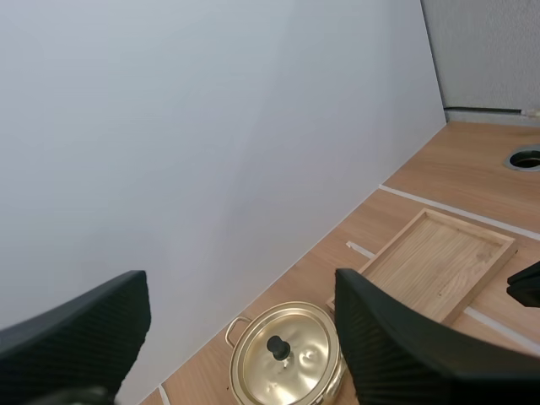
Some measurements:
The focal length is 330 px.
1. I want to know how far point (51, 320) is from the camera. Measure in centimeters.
approx. 7.8 cm
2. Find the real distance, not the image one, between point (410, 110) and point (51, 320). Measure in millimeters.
approx. 787 mm
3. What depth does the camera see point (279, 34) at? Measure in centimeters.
approx. 53.3 cm
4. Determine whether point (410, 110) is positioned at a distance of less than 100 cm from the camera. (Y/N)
Y
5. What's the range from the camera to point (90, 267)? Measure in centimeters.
approx. 49.1 cm
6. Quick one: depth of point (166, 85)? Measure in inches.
approx. 18.5 in
